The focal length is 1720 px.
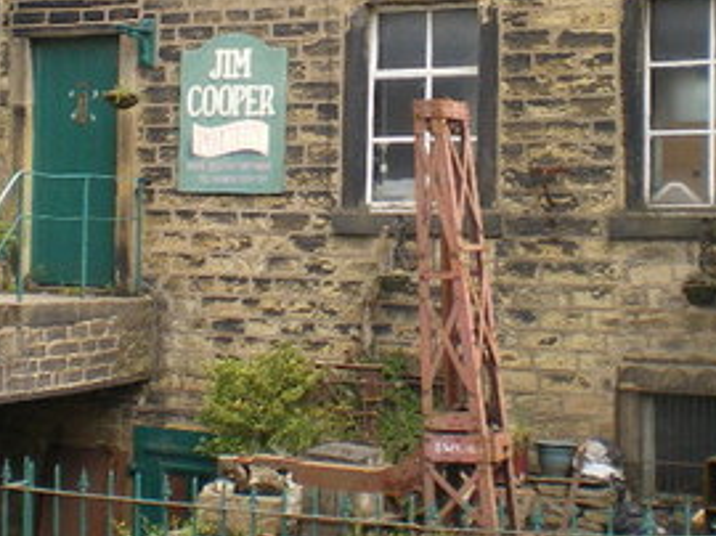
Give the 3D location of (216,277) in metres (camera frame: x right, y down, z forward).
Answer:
(-1.18, 0.08, 14.34)

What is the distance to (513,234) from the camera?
13268 millimetres

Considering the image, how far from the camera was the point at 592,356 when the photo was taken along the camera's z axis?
13.0 m

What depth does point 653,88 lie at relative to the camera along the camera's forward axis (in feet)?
42.8

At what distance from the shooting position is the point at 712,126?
12.9 meters

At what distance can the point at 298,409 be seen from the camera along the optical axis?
539 inches

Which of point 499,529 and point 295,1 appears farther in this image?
point 295,1

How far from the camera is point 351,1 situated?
13.9 meters

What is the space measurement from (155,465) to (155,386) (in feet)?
2.16

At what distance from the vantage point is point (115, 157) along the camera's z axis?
14733 mm

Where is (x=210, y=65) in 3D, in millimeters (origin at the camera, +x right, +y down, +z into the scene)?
(-1236, -1702, 14333)

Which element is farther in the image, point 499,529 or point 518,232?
point 518,232

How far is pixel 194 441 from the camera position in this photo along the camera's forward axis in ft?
46.9

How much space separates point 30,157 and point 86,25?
1.27 meters

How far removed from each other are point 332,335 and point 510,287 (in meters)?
1.56

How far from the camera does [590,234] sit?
13.0m

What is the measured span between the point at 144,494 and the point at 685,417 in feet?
14.8

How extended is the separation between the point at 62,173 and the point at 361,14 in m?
3.09

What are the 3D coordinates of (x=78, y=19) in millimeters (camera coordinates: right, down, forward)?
(-2428, -2148, 14735)

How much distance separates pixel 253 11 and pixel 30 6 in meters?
2.12
